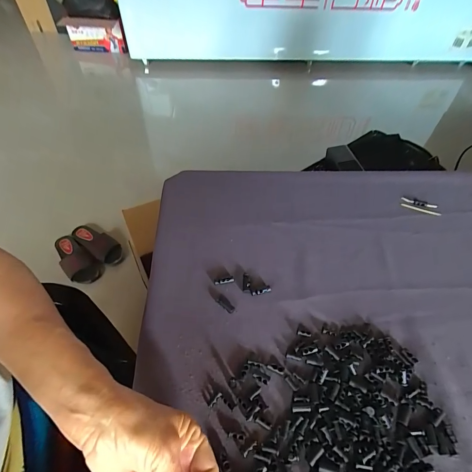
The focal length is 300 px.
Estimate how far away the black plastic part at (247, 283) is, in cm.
37.7
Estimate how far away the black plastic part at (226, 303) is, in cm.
35.9
